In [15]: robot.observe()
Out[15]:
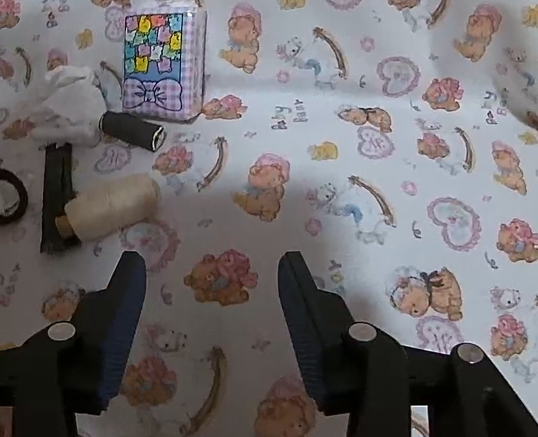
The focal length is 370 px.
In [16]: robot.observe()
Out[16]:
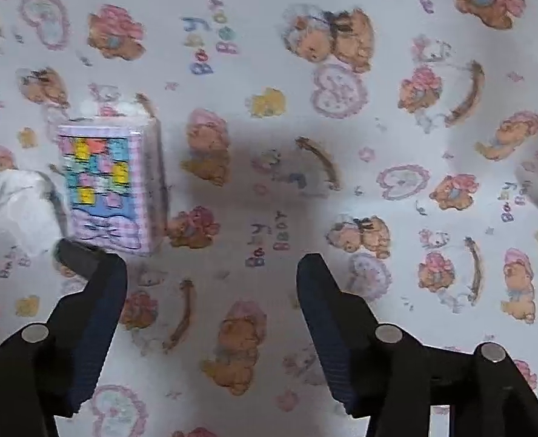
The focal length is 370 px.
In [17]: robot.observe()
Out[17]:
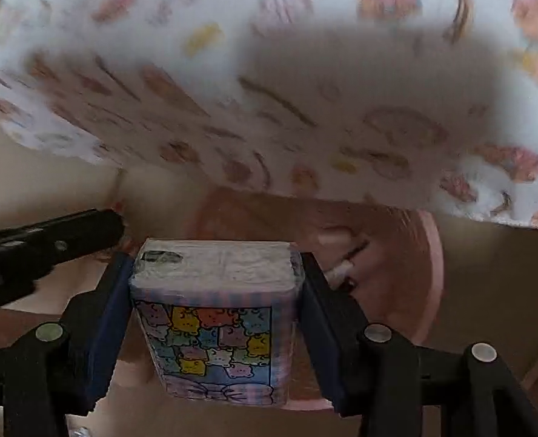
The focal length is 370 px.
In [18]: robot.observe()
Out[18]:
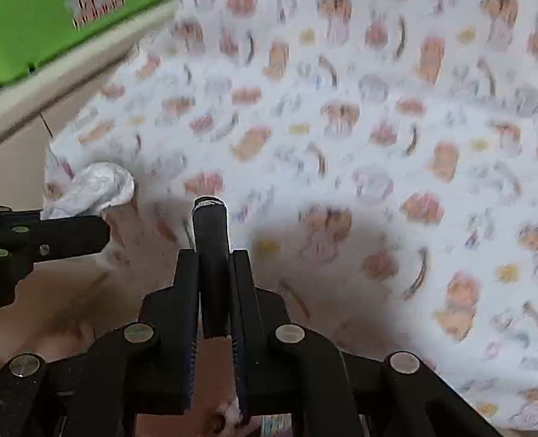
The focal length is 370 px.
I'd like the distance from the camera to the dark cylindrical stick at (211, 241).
4.8 in
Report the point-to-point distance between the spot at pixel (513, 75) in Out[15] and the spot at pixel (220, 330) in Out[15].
9.8 in
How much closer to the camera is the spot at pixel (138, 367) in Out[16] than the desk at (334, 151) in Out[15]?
1.9 in
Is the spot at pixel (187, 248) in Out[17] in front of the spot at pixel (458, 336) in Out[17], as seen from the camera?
yes
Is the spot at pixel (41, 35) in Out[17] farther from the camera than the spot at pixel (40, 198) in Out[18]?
no
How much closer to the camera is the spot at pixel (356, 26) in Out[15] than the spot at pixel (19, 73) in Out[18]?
7.9 in
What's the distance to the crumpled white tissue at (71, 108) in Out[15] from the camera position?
9.4 in
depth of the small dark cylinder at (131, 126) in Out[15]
8.7 in
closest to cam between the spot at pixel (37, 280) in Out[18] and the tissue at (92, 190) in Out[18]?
the tissue at (92, 190) in Out[18]
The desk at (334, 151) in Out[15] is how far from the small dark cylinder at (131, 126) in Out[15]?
5.1 in
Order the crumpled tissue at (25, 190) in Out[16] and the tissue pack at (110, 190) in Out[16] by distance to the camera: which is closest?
the tissue pack
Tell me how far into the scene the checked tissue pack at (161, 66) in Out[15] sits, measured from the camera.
8.3 in
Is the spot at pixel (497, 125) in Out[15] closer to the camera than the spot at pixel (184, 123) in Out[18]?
yes
